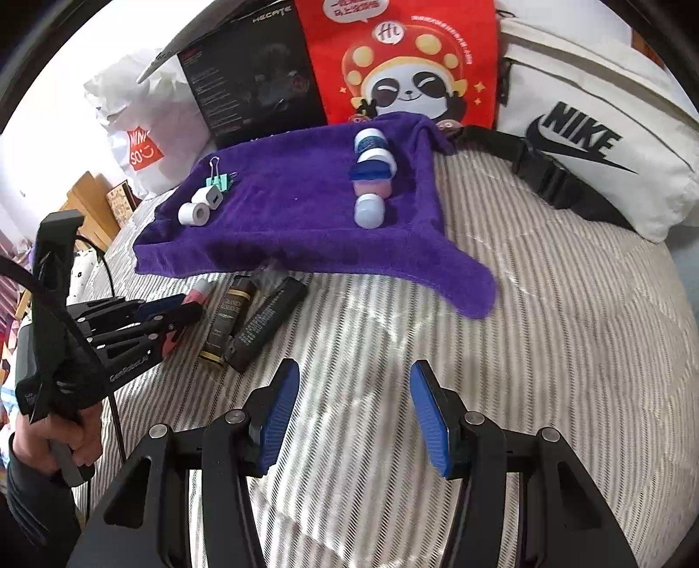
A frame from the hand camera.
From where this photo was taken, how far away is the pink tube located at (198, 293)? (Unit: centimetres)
21.1 cm

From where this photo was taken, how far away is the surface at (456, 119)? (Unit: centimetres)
27.3 cm

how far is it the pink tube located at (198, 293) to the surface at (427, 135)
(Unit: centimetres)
27.8 cm

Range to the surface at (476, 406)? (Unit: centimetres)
13.5 cm

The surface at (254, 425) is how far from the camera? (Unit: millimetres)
72 mm

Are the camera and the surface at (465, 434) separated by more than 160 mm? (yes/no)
no

